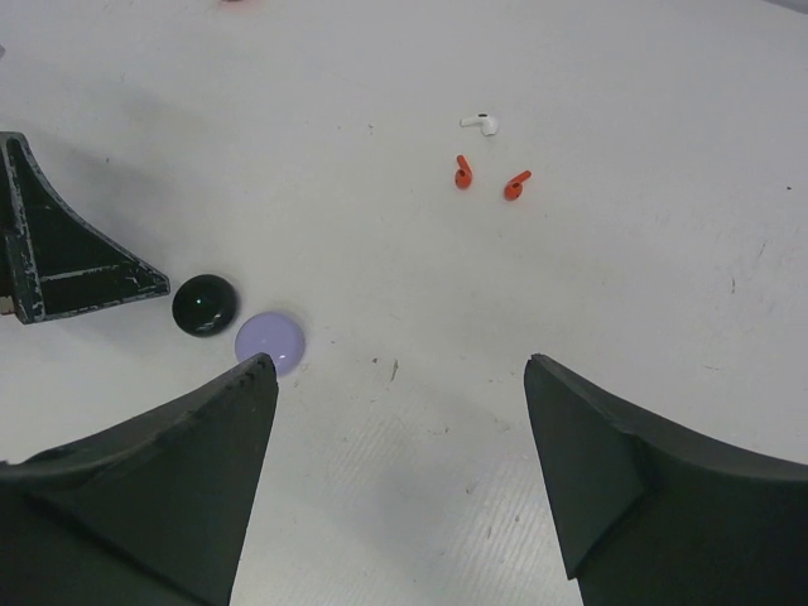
### What distance along the pointing axis separates the jaws from the white earbud seen at 489,125?
The white earbud seen at 489,125 is 30.1cm ahead.

### Find the left/right offset of the white earbud seen at 489,125 relative to the tips of the gripper.
About 7.1cm right.

